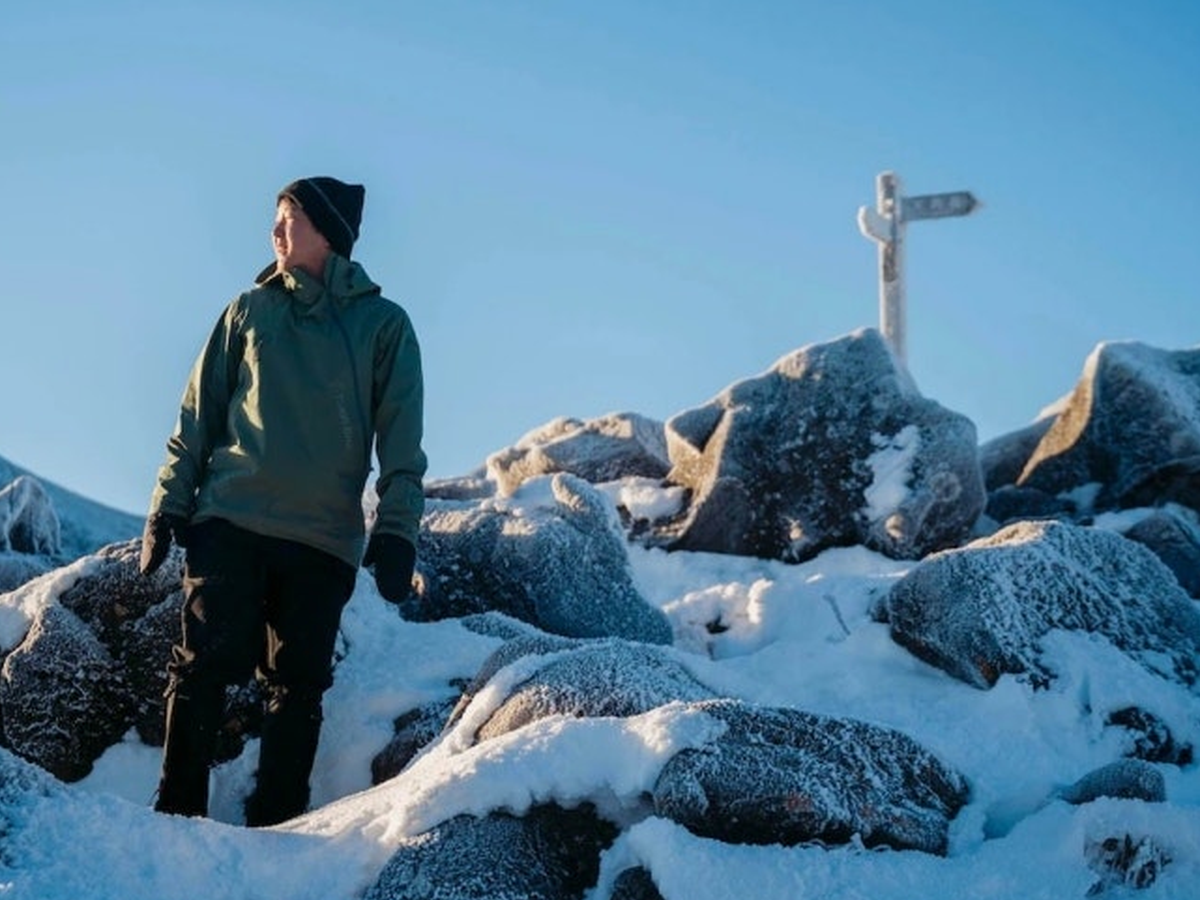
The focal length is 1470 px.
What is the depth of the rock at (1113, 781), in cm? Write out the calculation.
Edge pixels: (1062, 790), (1167, 787)
True size: about 31.3 cm
Size in pixels = sqrt((1167 - 1062)^2 + (790 - 787)^2) = 105 px
Distance from the camera = focal length * true size / size in pixels = 1470 * 31.3 / 105 = 438.2 cm
